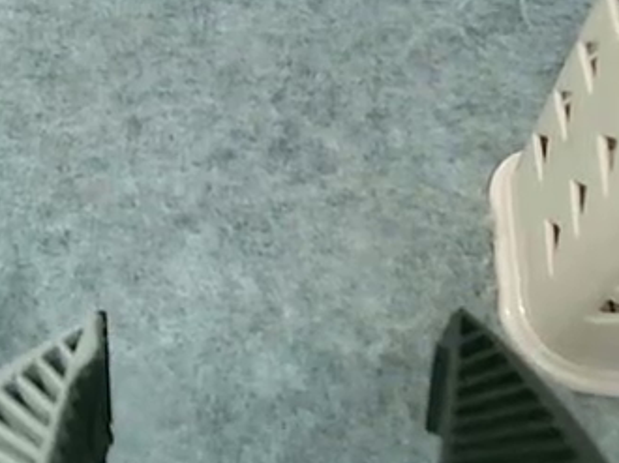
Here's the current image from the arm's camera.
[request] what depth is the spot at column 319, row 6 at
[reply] around 0.281 metres
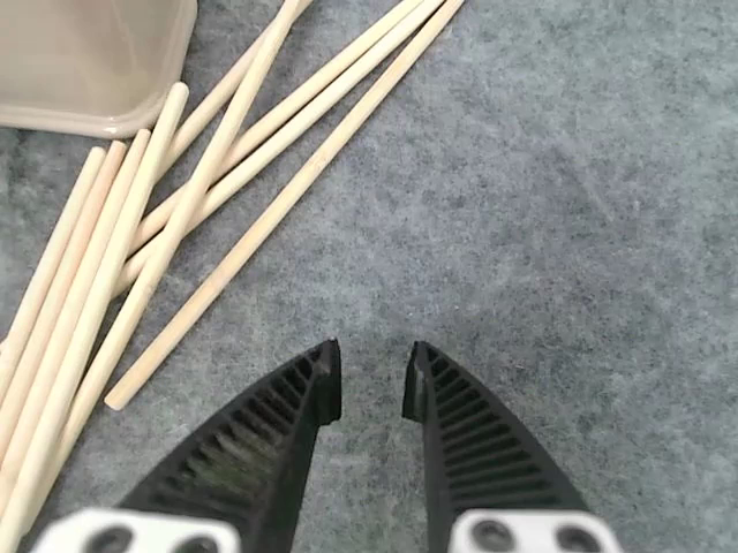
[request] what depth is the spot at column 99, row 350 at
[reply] around 0.152 metres
